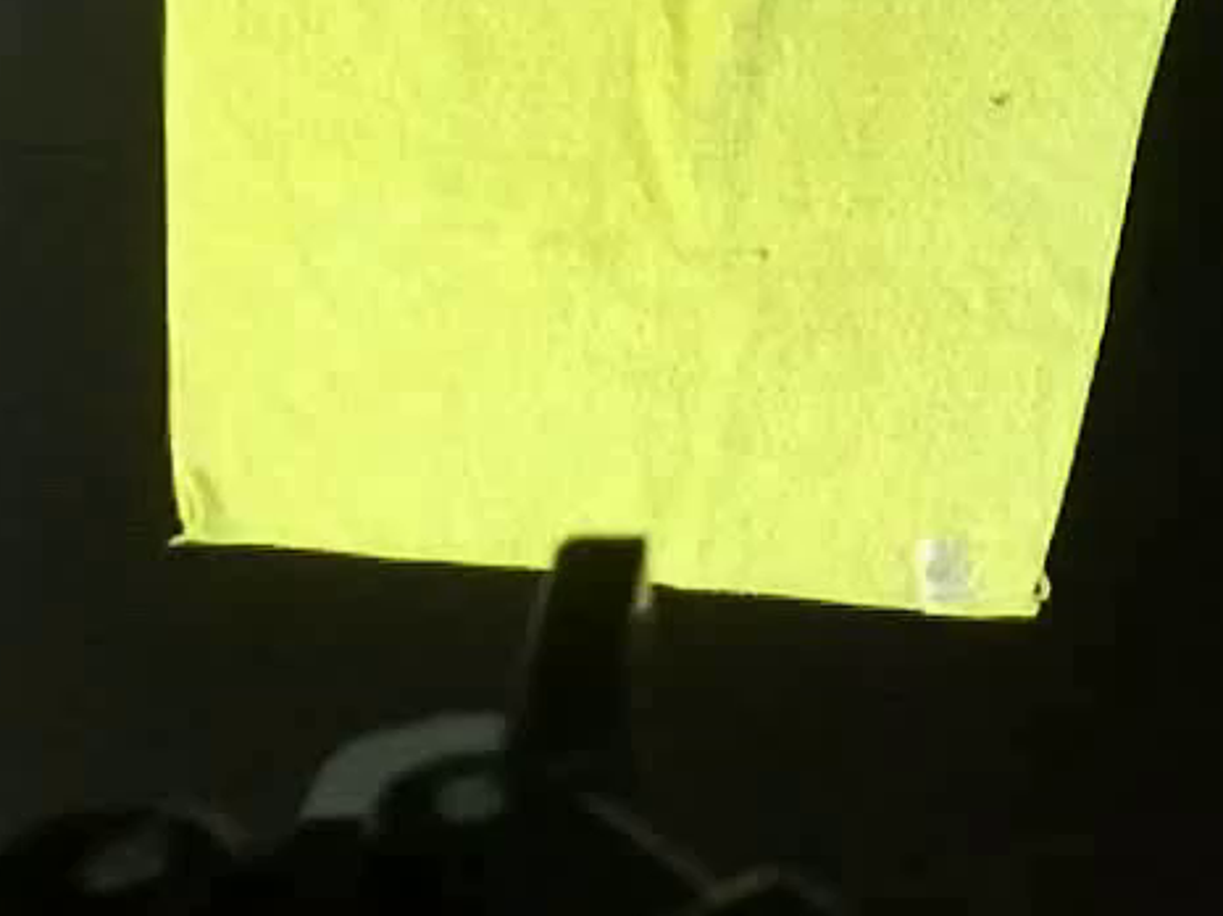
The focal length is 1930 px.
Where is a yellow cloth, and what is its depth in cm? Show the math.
Pixel: (653, 114)
Edge pixels: (168, 137), (1107, 296)
Size in pixels = √((1107 - 168)² + (296 - 137)²) = 952 px
Actual size ≈ 36.6 cm
Distance from the camera = focal length · actual size / size in pixels = 1930 · 36.6 / 952 = 74.2 cm
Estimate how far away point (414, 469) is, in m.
0.79
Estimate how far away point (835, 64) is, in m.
0.72
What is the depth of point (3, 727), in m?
0.85
